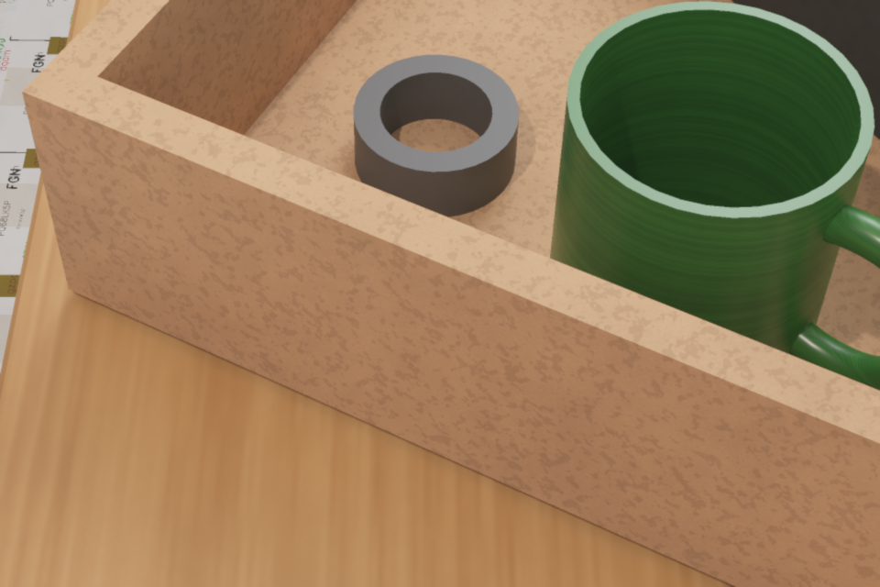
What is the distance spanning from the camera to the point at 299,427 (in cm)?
44.6

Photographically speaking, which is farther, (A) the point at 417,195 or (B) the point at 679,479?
(A) the point at 417,195

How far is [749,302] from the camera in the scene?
406 millimetres

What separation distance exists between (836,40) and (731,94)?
77 millimetres

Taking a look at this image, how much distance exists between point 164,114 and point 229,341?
0.069m

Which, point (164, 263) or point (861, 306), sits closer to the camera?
point (164, 263)

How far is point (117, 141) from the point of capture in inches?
16.05

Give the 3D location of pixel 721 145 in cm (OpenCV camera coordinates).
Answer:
(7.6, -4.0, 46.0)

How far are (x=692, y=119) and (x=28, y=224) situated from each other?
127.8 centimetres

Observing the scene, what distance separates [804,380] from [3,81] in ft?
4.996

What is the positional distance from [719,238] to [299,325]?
108 millimetres

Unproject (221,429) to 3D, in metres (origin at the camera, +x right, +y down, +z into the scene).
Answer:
(-0.057, 0.035, 0.445)

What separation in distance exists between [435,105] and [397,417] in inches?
4.43

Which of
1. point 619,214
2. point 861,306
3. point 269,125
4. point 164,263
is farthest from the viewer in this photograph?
point 269,125

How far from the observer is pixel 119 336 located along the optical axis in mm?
463

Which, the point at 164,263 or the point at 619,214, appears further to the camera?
the point at 164,263

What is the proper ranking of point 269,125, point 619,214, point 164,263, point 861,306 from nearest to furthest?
point 619,214 → point 164,263 → point 861,306 → point 269,125

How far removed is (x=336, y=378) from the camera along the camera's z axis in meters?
0.436

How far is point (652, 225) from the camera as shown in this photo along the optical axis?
0.390 m

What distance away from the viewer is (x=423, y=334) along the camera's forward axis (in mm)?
403

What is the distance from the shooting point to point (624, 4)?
1.786 feet

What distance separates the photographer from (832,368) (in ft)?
1.401

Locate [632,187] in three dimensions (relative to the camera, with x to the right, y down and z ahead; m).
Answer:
(0.044, -0.024, 0.386)
